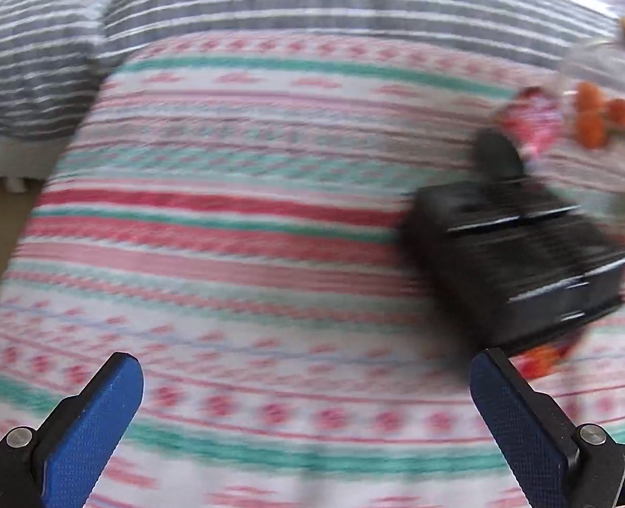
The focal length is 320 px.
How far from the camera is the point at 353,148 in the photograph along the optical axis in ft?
0.898

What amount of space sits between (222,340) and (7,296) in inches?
6.71

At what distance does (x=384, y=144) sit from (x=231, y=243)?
0.469 feet

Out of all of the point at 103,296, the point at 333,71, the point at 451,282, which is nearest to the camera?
the point at 451,282

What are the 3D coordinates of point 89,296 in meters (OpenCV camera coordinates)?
(-0.141, 0.029, 0.203)

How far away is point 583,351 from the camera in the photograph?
0.195 metres

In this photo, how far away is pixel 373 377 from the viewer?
0.190 metres

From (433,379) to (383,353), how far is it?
33 mm

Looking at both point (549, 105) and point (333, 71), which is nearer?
point (549, 105)

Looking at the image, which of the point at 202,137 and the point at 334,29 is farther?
the point at 334,29

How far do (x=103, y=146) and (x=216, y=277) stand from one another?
0.167m

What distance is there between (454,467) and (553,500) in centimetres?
12.7

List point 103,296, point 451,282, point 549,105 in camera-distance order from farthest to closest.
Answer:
point 549,105
point 103,296
point 451,282

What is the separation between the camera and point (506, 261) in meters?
0.155

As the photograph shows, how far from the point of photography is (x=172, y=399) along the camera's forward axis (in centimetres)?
17.7

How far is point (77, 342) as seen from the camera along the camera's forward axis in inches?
7.37

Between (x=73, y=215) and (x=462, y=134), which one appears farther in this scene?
(x=462, y=134)

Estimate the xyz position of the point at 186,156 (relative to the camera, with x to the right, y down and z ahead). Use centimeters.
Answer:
(-9.5, -7.3, 26.2)

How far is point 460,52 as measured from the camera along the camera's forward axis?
0.345 m

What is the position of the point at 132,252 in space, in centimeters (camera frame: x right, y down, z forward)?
(-11.7, 0.0, 22.0)

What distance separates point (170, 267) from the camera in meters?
0.217

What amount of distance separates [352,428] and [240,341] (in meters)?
0.076

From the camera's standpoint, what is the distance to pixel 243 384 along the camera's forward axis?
0.185 m
